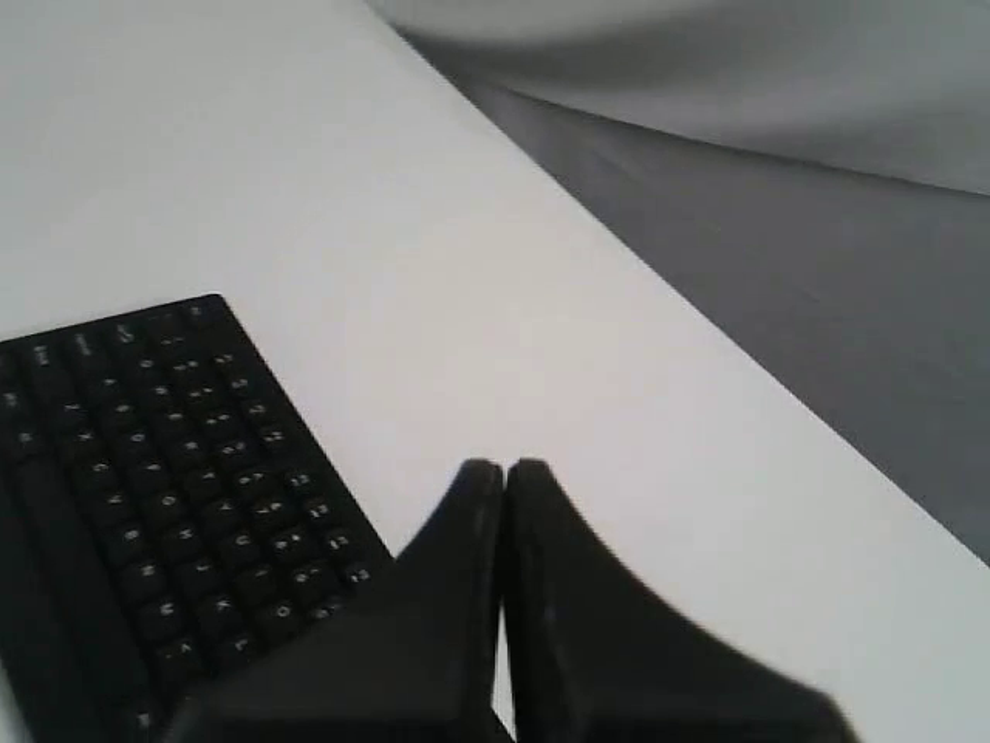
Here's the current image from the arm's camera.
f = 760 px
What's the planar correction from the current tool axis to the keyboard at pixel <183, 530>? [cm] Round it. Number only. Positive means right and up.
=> -13, -12
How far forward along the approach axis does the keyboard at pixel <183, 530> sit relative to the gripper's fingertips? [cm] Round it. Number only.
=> 18
